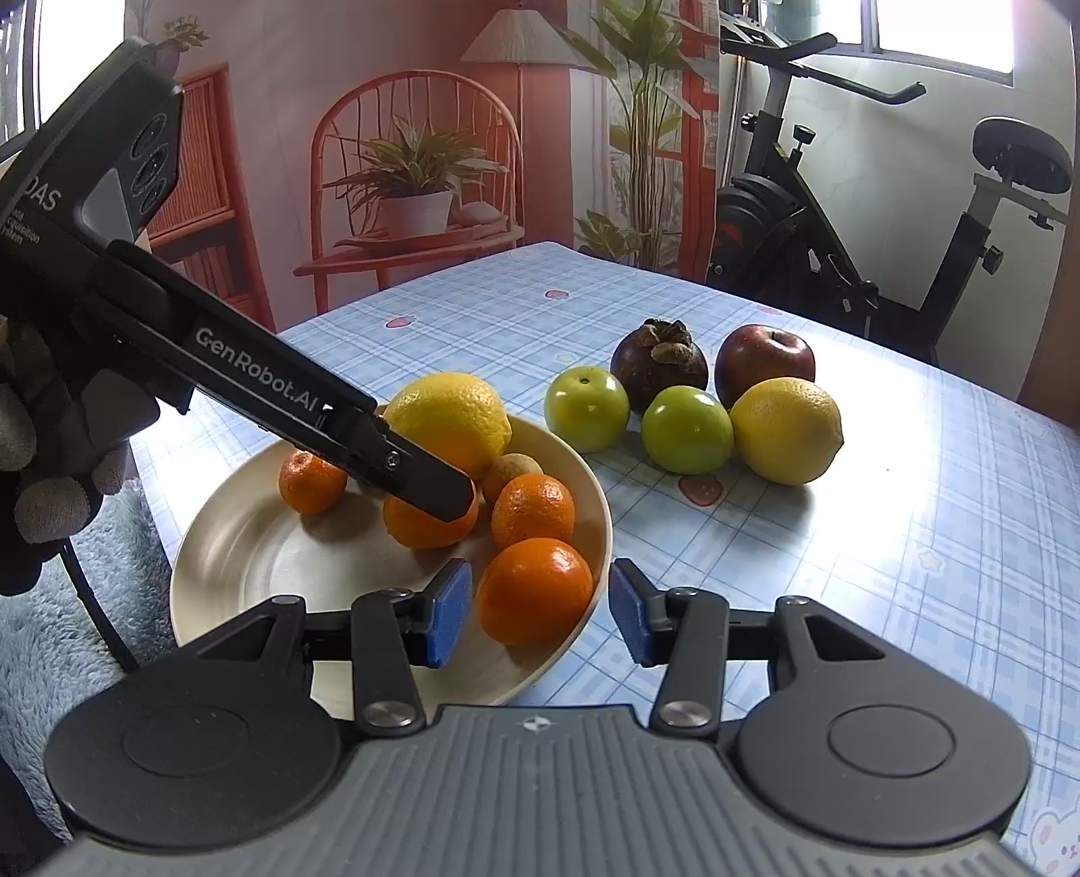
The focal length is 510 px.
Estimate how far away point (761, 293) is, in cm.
114.2
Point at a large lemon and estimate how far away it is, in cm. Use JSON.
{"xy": [455, 415], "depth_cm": 22.3}
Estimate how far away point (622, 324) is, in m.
0.432
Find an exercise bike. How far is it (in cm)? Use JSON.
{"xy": [770, 220], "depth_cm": 103.5}
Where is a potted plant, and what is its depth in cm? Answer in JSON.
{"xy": [418, 172], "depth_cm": 82.4}
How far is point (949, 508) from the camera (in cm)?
22.1
